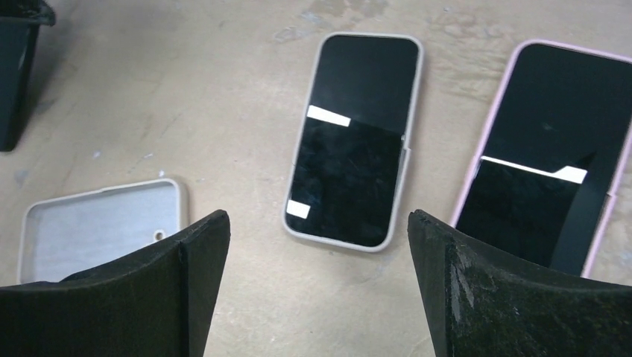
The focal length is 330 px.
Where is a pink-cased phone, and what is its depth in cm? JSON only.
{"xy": [548, 156], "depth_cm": 18.8}
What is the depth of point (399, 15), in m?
0.239
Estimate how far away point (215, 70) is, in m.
0.267
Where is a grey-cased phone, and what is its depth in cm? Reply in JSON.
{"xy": [354, 141], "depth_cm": 21.7}
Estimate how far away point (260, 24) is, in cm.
26.6
